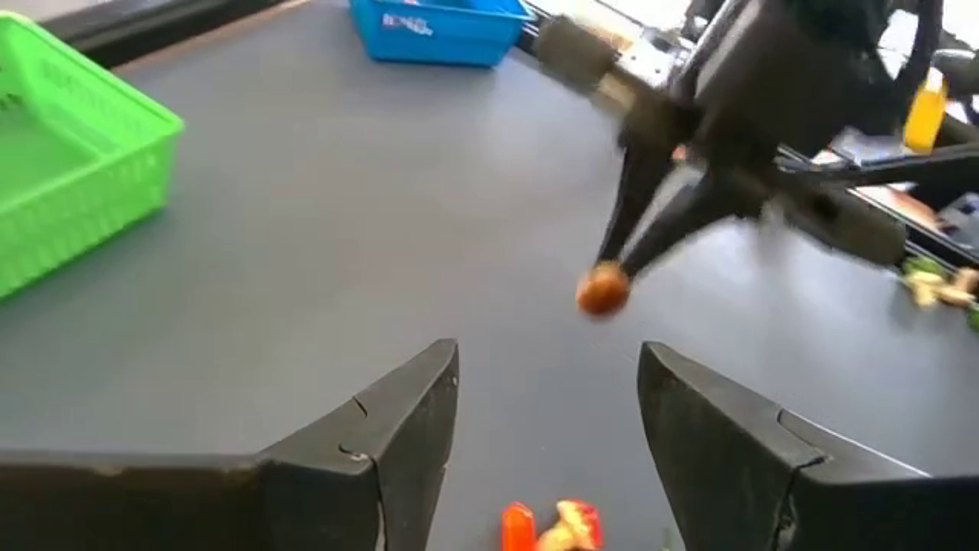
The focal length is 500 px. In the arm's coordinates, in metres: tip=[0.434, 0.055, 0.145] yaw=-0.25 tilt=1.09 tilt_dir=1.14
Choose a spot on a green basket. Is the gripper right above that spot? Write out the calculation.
Green basket: pixel (86, 132)
Where the gripper would land: (409, 533)
Gap right in the picture ≈ -0.203 m
Gap up in the picture ≈ 0.176 m
Picture right, in the arm's axes = (cos(yaw), sin(yaw)) = (cos(-0.25), sin(-0.25)) = (0.969, -0.247)
Picture up, in the arm's axes = (-sin(yaw), cos(yaw)) = (0.247, 0.969)
Move = gap right · picture right + gap up · picture up = -0.203 · (0.969, -0.247) + 0.176 · (0.247, 0.969) = (-0.153, 0.221) m
Target = tip + move = (0.434, 0.055) + (-0.153, 0.221) = (0.281, 0.276) m
Length of the move = √((-0.153)² + 0.221²) = 0.269 m
Lined up (within 0.02 m)? 0.269 ≥ 0.02, so no
